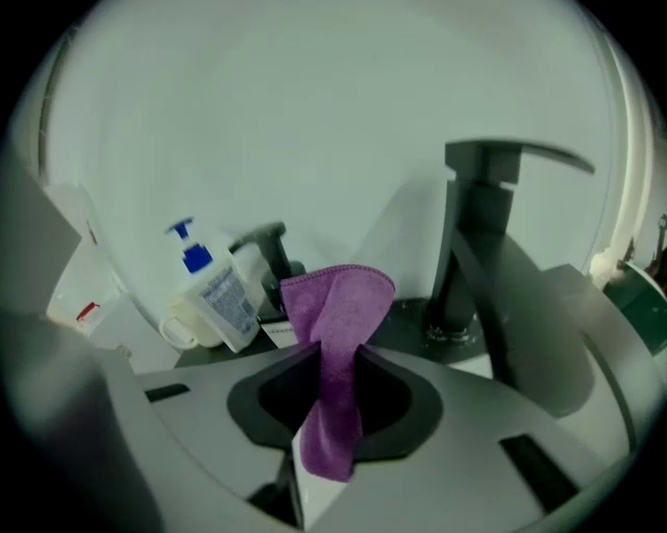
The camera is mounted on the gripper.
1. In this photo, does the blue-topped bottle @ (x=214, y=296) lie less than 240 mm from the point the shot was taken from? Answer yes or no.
yes
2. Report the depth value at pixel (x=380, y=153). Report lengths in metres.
0.135 m
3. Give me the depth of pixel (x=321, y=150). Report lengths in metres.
0.137 m
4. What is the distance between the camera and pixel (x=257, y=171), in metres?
0.149 m
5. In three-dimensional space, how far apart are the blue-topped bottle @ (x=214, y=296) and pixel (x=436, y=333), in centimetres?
28.2 cm
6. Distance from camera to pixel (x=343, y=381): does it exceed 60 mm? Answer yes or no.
yes
